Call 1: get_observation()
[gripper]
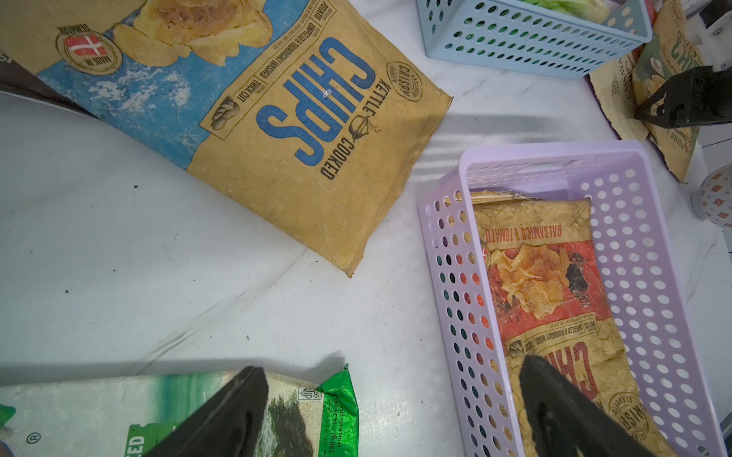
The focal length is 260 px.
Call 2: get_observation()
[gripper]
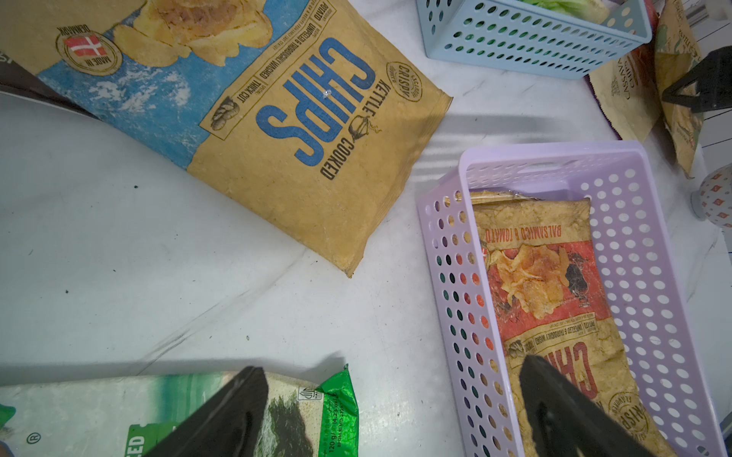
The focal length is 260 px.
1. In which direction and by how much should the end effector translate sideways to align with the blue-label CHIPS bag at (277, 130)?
3.0 inches to the left.
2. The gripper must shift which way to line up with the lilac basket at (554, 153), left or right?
Right.
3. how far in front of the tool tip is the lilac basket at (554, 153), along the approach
Approximately 6.2 inches.
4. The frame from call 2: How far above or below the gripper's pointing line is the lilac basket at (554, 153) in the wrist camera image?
1.8 inches up.
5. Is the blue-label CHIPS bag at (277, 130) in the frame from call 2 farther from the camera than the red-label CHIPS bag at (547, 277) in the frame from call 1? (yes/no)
No.
